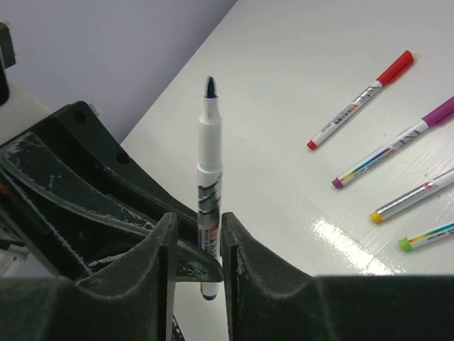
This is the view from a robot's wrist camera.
How far away does the purple cap at <442, 113> sit from the point where this was shot? No need to be exact. Don't use digits.
thirty centimetres

In this picture, the purple cap at <442, 113> is left of the gripper or right?
right

